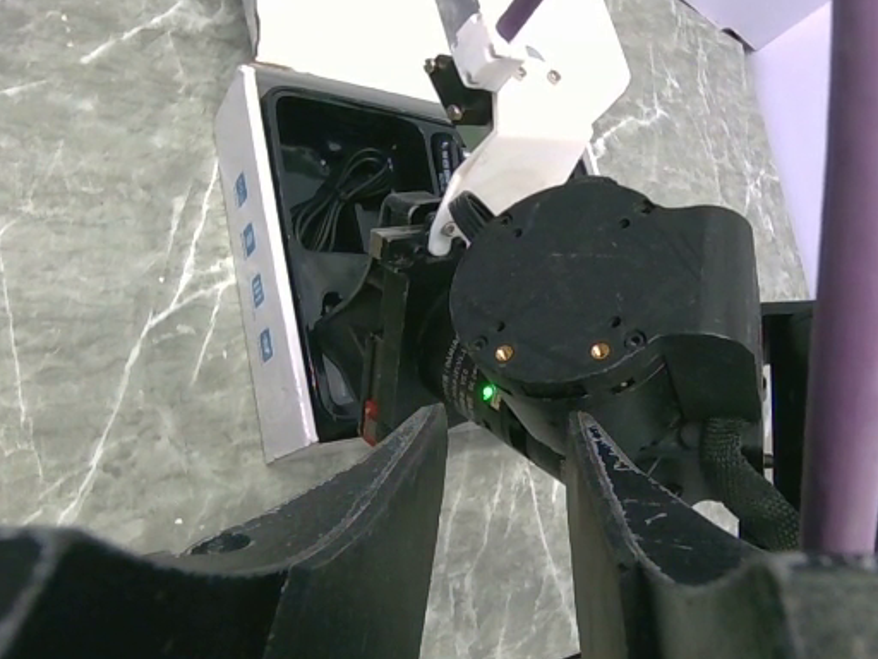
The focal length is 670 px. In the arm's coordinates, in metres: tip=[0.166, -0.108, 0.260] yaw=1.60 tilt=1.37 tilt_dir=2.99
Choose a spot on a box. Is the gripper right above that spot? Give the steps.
Box: pixel (350, 6)
Going straight down, the gripper lands at: (179, 538)
Error right in the picture ≈ 0.013 m
Error up in the picture ≈ 0.315 m
Picture right, in the arm's axes = (cos(yaw), sin(yaw)) = (cos(1.60), sin(1.60)) = (-0.029, 1.000)
Picture up, in the arm's axes = (-sin(yaw), cos(yaw)) = (-1.000, -0.029)
Move = error right × picture right + error up × picture up = 0.013 × (-0.029, 1.000) + 0.315 × (-1.000, -0.029) = (-0.315, 0.004) m
Goal = tip + move = (0.166, -0.108) + (-0.315, 0.004) = (-0.149, -0.104) m
Distance to move = √((-0.315)² + 0.004²) = 0.315 m
Lined up (within 0.02 m)? 0.315 ≥ 0.02, so no
